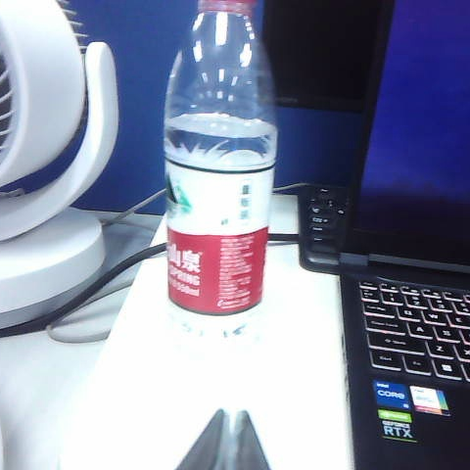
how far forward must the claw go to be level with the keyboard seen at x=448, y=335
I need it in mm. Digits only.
173
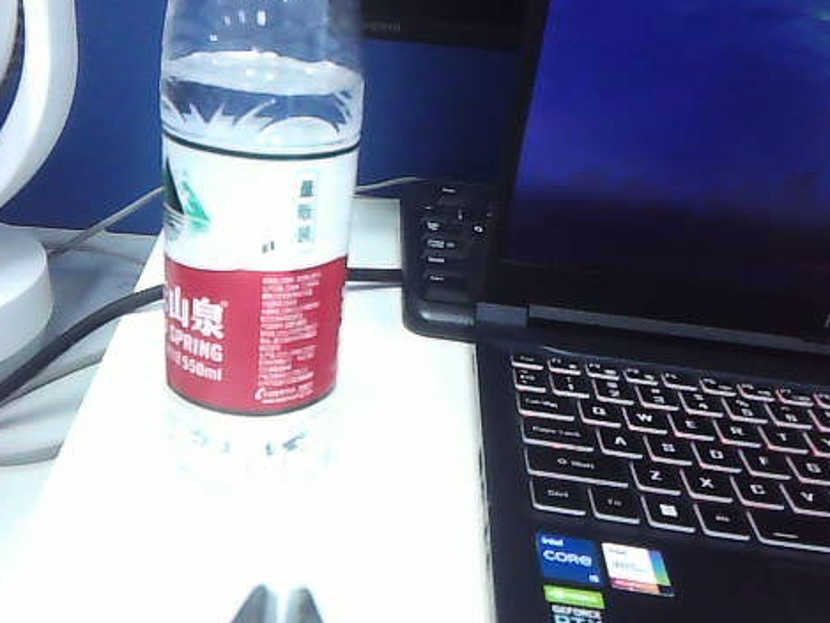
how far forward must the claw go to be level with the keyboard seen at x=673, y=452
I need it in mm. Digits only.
173
